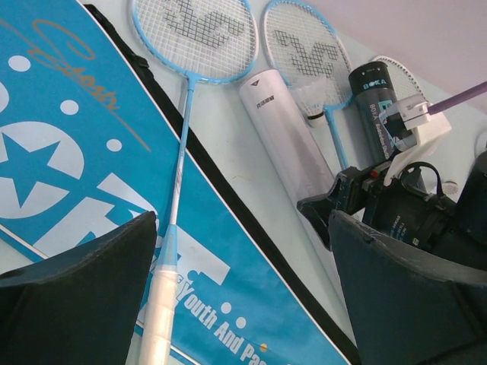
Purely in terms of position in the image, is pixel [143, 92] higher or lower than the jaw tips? higher
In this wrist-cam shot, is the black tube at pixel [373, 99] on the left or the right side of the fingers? right
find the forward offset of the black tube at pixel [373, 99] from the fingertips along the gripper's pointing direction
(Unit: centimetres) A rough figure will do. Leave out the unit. 34
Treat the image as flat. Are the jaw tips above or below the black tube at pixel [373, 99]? below
